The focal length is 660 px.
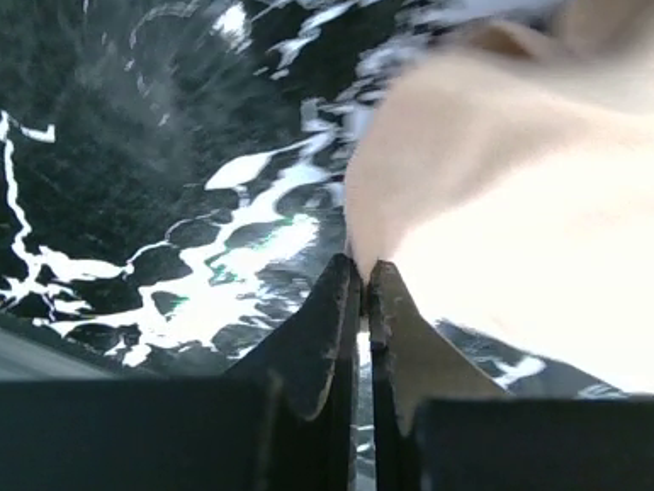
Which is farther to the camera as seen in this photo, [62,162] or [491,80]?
[62,162]

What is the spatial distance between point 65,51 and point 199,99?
0.025 metres

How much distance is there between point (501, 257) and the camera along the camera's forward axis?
156 millimetres

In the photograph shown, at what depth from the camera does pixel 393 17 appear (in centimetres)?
11.5

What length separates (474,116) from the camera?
12.5cm

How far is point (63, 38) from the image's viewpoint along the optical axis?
0.120 metres

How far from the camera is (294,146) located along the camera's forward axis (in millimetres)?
138

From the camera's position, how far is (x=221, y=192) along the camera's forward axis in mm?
148

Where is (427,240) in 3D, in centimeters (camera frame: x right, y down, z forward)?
(2.3, -0.1, 15.1)

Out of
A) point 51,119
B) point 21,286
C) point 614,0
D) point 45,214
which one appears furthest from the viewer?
point 21,286

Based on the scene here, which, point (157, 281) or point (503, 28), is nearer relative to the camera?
point (503, 28)

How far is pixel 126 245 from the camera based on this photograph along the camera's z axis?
0.162 m

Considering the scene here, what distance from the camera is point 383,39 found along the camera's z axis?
118 millimetres

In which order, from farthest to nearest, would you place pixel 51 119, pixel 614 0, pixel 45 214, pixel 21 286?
pixel 21 286 > pixel 45 214 > pixel 51 119 > pixel 614 0

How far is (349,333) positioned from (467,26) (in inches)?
2.32

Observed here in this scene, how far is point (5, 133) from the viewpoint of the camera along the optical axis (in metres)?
0.137

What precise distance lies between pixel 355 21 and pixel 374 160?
3.2 centimetres

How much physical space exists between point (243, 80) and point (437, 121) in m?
0.038

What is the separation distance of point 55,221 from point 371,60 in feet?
0.274

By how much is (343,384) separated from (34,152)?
3.61 inches

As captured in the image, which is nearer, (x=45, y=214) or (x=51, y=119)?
(x=51, y=119)

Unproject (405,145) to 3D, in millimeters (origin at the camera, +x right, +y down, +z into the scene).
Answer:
(16, -21, 134)

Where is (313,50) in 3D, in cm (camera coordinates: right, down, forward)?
(-0.2, -3.6, 12.0)
